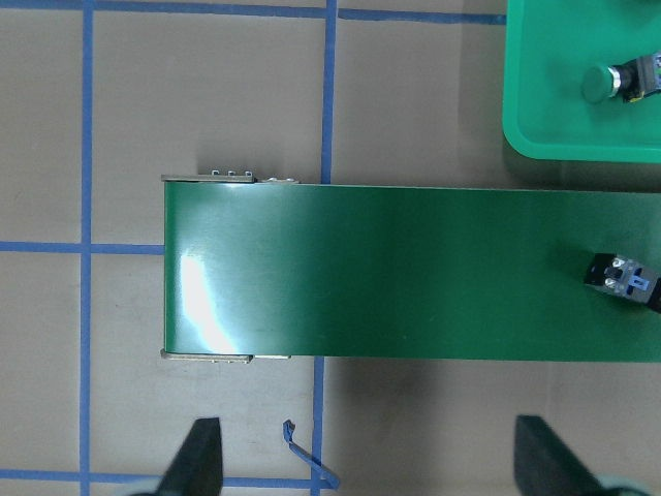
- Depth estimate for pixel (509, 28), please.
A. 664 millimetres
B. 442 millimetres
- B
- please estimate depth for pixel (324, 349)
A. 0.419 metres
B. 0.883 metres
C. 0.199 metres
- A
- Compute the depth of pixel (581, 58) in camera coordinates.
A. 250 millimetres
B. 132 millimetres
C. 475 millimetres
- C
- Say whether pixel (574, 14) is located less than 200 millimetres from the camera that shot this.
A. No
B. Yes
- A
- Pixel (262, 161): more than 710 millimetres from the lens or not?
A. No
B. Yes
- A
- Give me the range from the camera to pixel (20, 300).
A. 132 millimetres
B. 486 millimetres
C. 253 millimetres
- B
